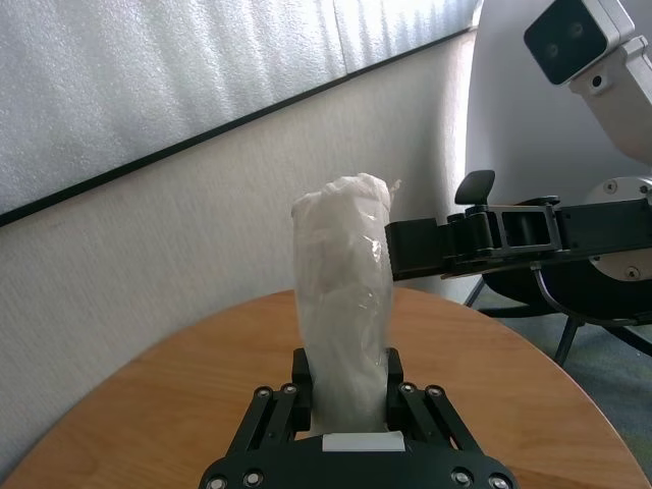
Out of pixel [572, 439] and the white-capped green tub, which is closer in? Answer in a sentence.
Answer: I can't answer that: there isn't a white-capped green tub in the photo.
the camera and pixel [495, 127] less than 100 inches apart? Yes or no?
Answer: yes
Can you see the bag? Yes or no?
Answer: yes
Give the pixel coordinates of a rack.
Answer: I can't answer that: there isn't a rack in the photo.
